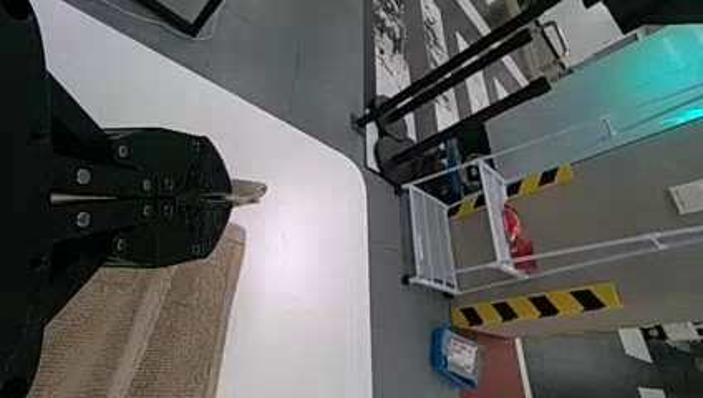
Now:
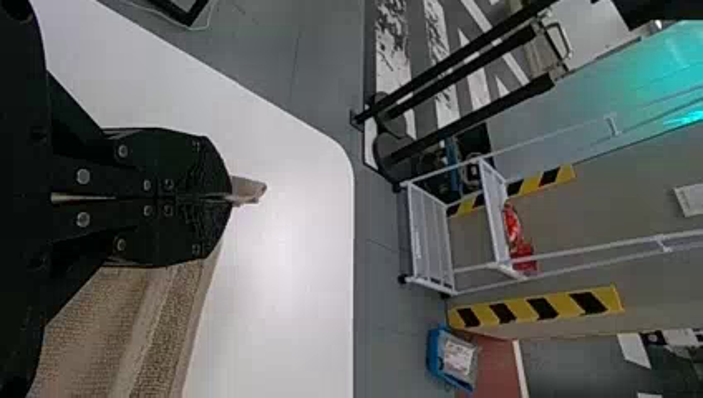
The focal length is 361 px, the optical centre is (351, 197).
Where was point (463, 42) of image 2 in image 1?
[461, 45]
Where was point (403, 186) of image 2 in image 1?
[405, 189]
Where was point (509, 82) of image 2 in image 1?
[509, 84]
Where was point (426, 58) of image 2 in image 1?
[425, 61]
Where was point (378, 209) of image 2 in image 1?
[381, 212]
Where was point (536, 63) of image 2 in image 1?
[535, 66]
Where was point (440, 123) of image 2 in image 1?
[439, 126]
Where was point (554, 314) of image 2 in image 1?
[555, 311]
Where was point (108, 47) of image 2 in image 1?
[155, 85]
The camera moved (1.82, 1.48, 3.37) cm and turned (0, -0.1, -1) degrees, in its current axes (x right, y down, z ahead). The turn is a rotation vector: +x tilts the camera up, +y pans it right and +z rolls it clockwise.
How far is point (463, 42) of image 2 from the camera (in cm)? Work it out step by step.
In image 1: (461, 45)
Lens distortion: small
Without the rotation = (461, 45) rotated by (0, 0.1, 1) degrees = (464, 47)
Parallax in y = 47 - 42 = 5 px, too small to triangulate
Depth by eye ≈ 396.4 cm
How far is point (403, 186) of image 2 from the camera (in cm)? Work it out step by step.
In image 1: (405, 189)
Lens distortion: small
Without the rotation = (405, 189) rotated by (0, 0.1, 1) degrees = (406, 190)
Parallax in y = 190 - 186 = 4 px, too small to triangulate
Depth by eye ≈ 199.5 cm
